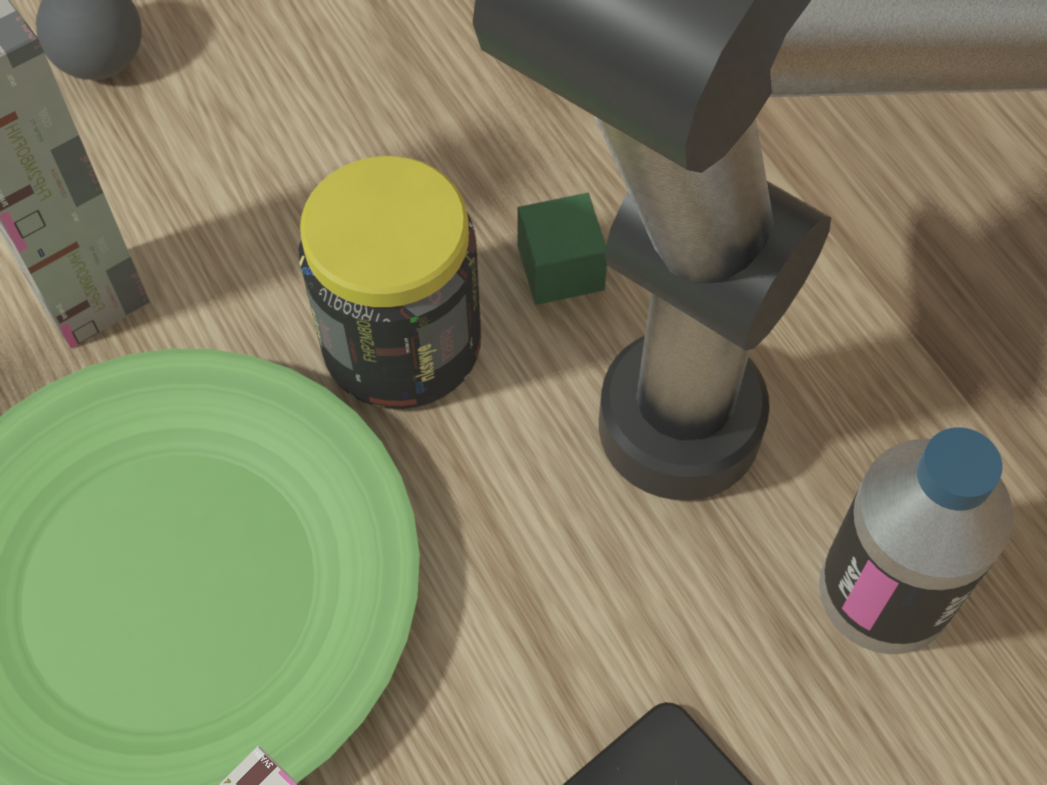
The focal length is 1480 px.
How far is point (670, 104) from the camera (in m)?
0.36
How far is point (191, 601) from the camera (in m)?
0.69
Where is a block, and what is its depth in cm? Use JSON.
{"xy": [562, 248], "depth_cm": 74.4}
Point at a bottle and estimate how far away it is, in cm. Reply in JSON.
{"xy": [916, 541], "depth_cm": 59.3}
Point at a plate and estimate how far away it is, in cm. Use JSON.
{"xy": [194, 571], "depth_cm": 69.9}
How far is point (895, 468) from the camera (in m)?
0.60
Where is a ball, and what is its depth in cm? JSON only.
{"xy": [89, 36], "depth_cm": 80.0}
